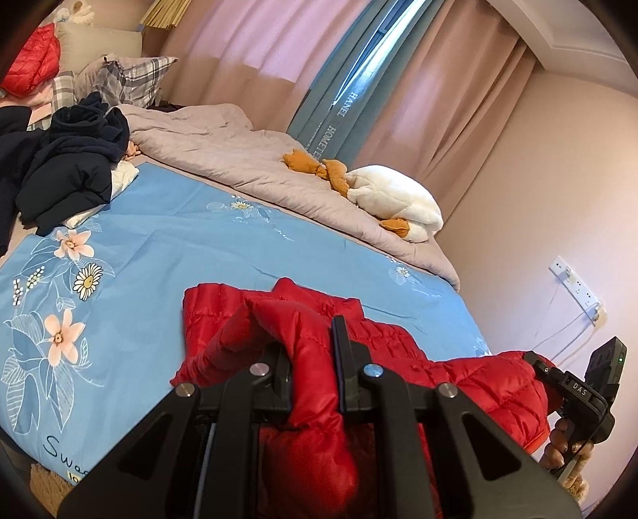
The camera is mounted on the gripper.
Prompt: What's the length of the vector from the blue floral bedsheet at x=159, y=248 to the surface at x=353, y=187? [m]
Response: 0.800 metres

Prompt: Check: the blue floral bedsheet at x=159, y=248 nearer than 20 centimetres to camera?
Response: No

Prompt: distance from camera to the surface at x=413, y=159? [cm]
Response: 144.3 centimetres

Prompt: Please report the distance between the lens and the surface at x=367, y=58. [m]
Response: 1.062 metres

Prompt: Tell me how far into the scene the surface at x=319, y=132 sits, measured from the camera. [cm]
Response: 135.9 centimetres

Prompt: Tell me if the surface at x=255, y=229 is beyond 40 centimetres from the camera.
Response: Yes

